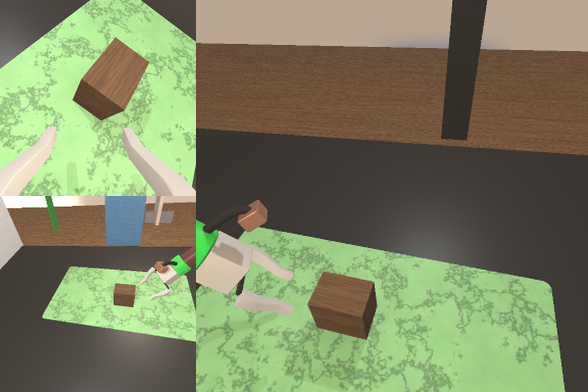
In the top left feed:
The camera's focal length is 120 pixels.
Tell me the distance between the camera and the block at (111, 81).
154 mm
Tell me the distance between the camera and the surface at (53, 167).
171 mm
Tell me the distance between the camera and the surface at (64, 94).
212 mm
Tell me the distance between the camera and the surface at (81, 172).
182 mm
